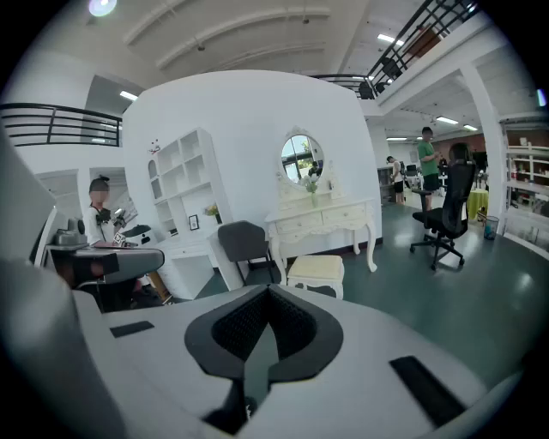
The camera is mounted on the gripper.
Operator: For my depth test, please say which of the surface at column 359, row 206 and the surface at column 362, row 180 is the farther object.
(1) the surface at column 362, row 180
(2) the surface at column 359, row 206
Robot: (1)
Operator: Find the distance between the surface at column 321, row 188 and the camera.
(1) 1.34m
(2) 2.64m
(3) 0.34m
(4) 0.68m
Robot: (1)
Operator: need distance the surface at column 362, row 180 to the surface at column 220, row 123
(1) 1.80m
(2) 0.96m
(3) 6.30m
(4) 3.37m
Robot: (1)
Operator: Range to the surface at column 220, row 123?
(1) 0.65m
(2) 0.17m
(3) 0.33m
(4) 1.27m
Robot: (4)
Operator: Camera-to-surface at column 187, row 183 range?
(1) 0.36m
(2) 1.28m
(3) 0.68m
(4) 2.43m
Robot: (2)
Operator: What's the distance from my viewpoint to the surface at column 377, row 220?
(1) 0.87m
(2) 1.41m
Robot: (2)
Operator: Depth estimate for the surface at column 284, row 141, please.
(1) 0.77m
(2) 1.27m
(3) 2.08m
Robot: (2)
